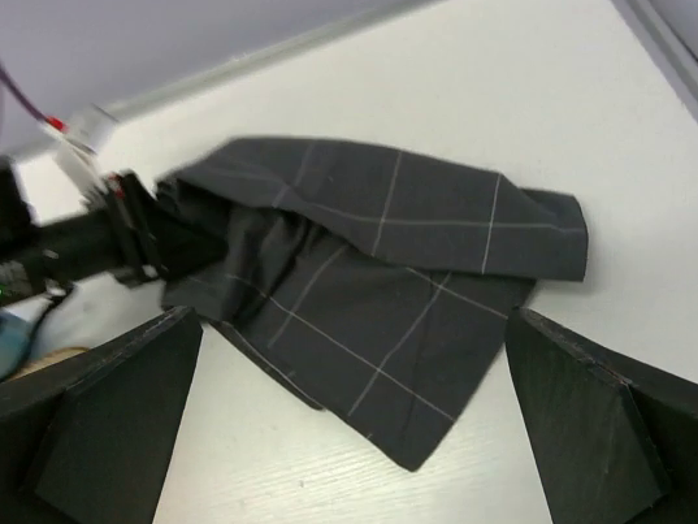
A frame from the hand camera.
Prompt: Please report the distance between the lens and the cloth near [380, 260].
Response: about 438 mm

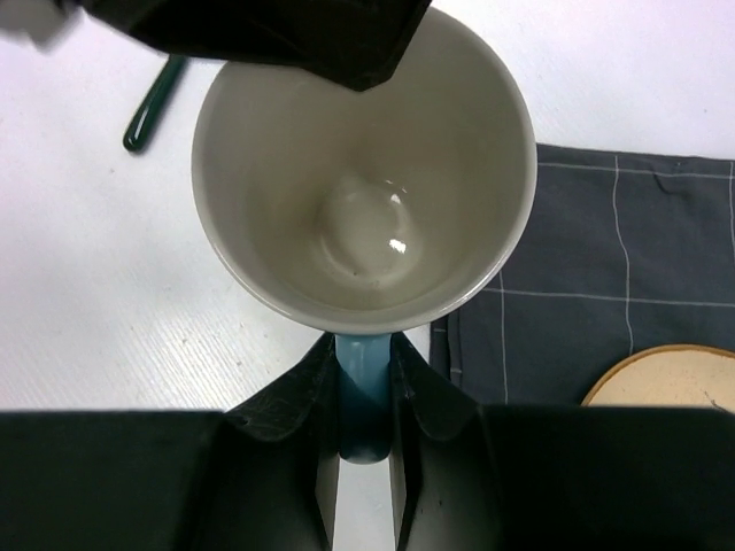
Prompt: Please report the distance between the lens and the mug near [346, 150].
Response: about 150 mm

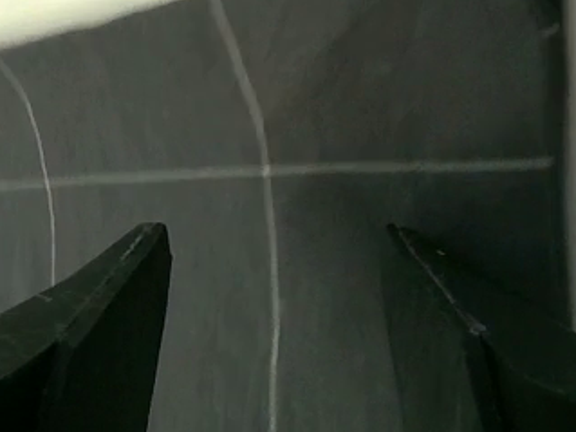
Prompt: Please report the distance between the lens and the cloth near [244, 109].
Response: about 180 mm

